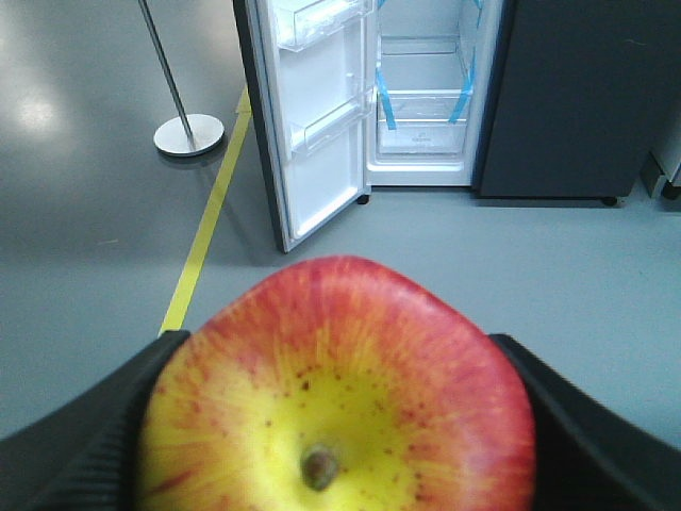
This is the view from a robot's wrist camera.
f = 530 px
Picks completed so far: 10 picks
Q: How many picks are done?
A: 10 picks have been completed so far.
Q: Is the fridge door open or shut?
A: Open
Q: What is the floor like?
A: Smooth and grey, with a yellow line
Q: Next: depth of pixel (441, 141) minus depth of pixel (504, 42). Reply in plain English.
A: About 0.34 meters further away.
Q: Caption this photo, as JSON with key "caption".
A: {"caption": "A red and yellow apple held up close, with an open fridge in the background"}
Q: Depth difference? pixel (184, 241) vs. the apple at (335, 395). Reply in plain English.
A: Pixel (184, 241) is farther by 1.61 meters.
